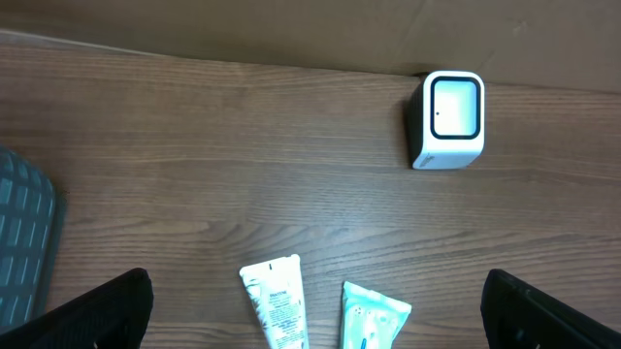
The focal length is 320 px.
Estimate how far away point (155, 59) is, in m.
0.48
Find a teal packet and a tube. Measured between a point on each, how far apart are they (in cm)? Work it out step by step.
Teal packet: at (375, 314), depth ≈ 38.7 cm
Tube: at (273, 276), depth ≈ 38.5 cm
Offset across the image ≈ 13.5 cm
Depth offset = 38.7 - 38.5 = 0.2 cm
Straight-line distance = √(offset across the image² + depth offset²) = √(13.5² + 0.2²) = 13.5 cm
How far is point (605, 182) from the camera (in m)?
0.51
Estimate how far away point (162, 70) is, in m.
0.48
